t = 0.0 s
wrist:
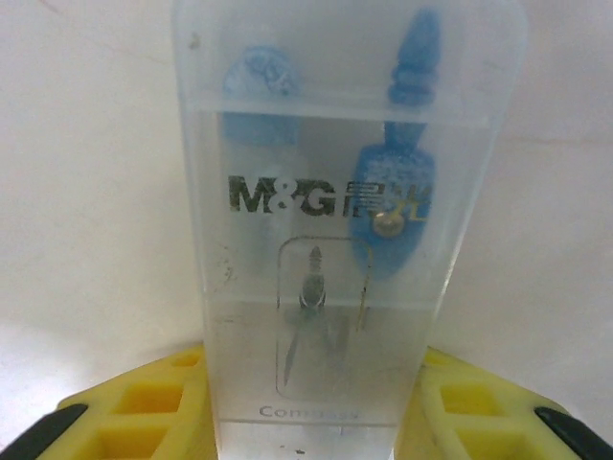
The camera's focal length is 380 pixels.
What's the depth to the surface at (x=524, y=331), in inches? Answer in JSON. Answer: {"answer_in": 3.6}
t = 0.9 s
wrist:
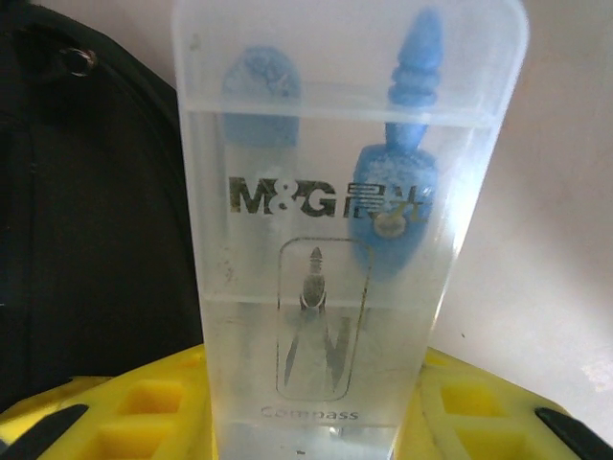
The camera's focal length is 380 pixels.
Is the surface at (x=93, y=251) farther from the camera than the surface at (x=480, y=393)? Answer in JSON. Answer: {"answer": true}
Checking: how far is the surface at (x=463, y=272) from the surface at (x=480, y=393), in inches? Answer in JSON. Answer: {"answer_in": 4.8}
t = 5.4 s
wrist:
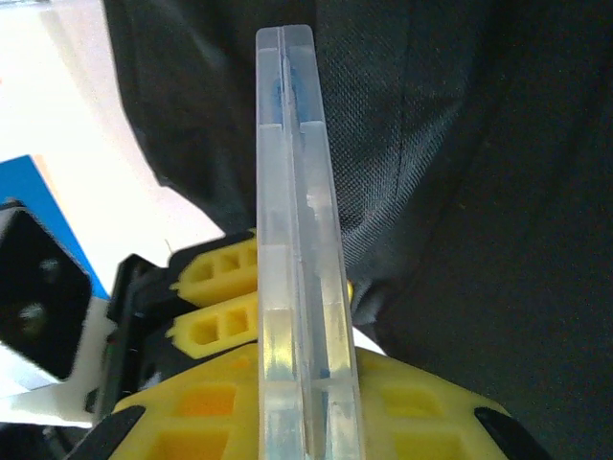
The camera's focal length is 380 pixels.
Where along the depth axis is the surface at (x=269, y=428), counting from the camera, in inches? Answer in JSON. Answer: {"answer_in": 2.4}
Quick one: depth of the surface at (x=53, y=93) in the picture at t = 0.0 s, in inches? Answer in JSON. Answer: {"answer_in": 2.4}
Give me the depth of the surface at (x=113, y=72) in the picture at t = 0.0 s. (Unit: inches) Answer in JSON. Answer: {"answer_in": 2.4}
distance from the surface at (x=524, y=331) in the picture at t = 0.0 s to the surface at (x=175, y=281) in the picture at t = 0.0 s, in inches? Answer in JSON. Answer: {"answer_in": 3.3}
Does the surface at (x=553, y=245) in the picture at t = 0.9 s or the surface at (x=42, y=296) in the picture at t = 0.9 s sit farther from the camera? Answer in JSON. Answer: {"answer": "surface at (x=42, y=296) in the picture at t = 0.9 s"}
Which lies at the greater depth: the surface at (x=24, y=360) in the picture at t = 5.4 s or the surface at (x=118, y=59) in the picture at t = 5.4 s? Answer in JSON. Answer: {"answer": "surface at (x=118, y=59) in the picture at t = 5.4 s"}
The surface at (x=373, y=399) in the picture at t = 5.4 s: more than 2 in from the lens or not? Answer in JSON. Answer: {"answer": true}
